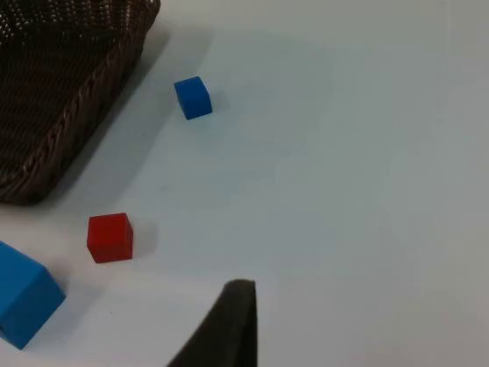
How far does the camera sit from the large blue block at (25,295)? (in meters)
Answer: 0.378 m
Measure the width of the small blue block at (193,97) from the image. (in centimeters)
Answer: 3.0 cm
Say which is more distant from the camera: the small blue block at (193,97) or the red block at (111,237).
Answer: the small blue block
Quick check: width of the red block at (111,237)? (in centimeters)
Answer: 3.5 cm
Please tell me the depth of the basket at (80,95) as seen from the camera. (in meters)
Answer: 0.489 m
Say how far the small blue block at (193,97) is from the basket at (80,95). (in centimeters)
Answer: 10.4 cm
